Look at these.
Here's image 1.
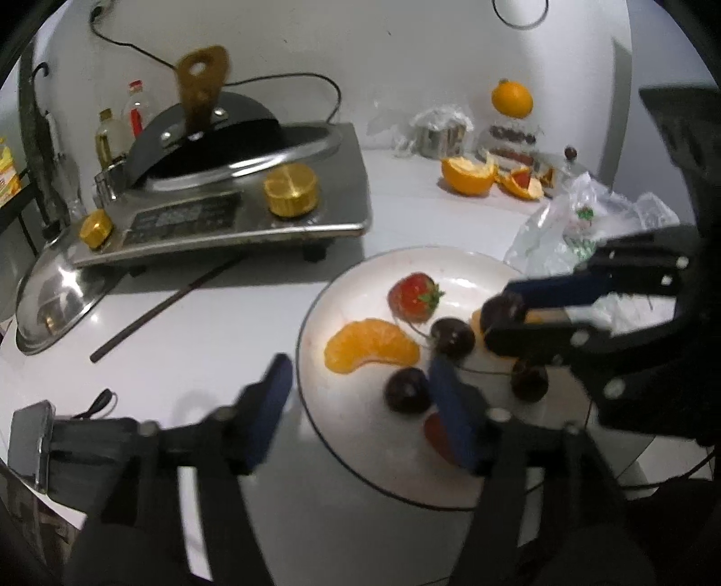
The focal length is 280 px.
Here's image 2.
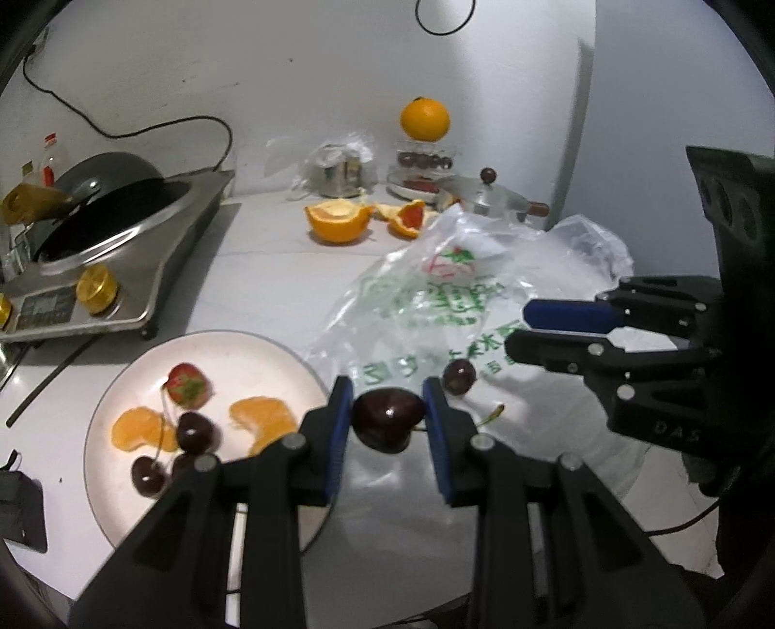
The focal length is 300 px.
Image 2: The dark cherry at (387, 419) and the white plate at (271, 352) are 12.3 cm apart.
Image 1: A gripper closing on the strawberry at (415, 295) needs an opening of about 3.6 cm.
